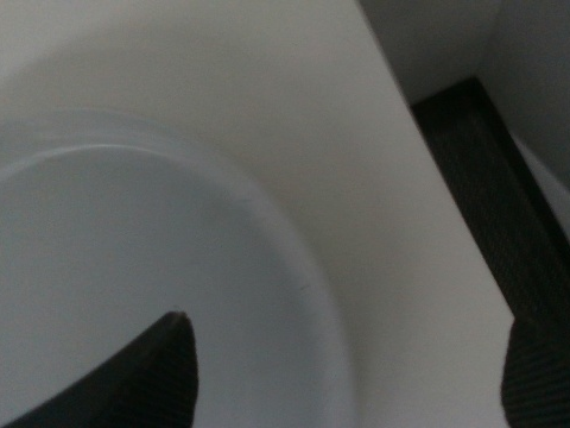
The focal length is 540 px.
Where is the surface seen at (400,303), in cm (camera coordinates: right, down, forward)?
(3.7, 2.8, 16.9)

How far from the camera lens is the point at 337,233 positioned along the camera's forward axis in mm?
173

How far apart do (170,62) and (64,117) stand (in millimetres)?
43

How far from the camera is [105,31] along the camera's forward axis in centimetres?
19.0

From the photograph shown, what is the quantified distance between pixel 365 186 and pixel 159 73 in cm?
8.0

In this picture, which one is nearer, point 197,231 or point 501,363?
point 501,363

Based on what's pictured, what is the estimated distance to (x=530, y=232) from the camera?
781 mm

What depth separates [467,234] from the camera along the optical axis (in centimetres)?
16.4

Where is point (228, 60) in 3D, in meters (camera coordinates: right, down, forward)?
(-0.019, -0.051, 0.180)

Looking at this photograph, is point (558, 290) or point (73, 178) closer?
point (73, 178)

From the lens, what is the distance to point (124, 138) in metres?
0.190

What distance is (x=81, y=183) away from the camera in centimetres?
19.4

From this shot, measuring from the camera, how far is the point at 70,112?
7.64 inches

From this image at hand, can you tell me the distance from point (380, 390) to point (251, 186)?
0.078 metres

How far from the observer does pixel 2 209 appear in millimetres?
202

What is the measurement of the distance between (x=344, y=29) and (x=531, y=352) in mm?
115

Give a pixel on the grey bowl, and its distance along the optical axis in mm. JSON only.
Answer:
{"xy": [116, 274], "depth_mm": 192}
